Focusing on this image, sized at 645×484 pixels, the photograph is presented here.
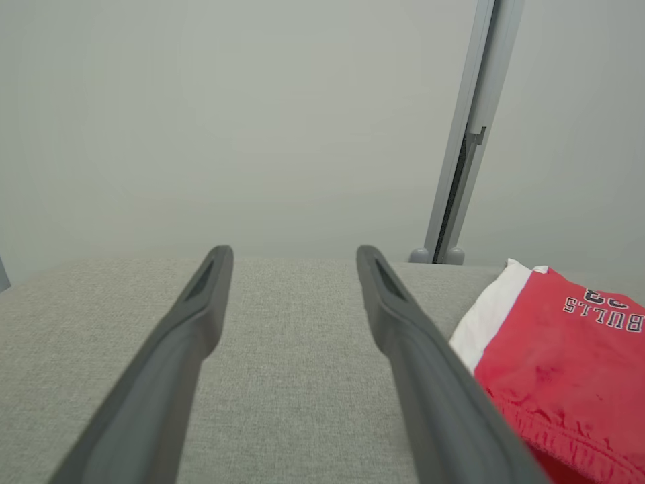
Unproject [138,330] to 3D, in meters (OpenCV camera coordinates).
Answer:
(-0.160, 0.077, 0.276)

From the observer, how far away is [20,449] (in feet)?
0.587

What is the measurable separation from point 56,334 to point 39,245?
0.638m

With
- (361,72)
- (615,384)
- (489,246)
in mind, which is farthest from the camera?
(489,246)

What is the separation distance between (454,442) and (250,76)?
642mm

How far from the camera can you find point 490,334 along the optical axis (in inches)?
10.87

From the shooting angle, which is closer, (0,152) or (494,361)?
(494,361)

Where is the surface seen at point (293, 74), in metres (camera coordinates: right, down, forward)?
(-0.054, -0.304, 0.583)

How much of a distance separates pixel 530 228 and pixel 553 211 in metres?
0.057

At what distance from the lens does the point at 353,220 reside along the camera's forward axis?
28.25 inches

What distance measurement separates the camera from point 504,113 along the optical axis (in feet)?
2.072

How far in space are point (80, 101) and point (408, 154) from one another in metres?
0.643

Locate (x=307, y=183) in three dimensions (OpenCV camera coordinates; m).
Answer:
(-0.033, -0.121, 0.676)

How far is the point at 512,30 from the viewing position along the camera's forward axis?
567 millimetres

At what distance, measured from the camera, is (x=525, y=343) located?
25.9 cm

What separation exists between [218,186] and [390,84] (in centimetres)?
39.1

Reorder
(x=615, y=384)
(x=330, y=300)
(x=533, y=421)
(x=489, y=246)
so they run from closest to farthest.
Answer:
1. (x=533, y=421)
2. (x=615, y=384)
3. (x=330, y=300)
4. (x=489, y=246)

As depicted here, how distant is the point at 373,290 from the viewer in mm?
86

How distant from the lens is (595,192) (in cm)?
70.6

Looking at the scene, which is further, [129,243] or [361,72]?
[129,243]

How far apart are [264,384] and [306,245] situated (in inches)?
20.31

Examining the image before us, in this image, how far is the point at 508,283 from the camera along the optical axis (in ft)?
1.143
